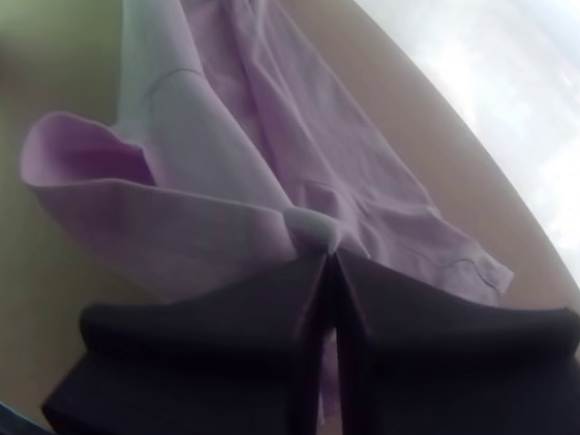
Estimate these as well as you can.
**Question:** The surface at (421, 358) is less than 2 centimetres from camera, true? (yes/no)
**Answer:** no

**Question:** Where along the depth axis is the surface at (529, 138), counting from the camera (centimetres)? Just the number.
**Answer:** 55.4

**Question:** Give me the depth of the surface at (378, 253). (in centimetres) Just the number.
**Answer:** 29.4

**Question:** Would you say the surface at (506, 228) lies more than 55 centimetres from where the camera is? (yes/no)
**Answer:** no

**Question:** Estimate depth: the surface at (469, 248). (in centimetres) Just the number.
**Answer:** 31.0

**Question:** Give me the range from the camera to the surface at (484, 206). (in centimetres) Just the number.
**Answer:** 38.4

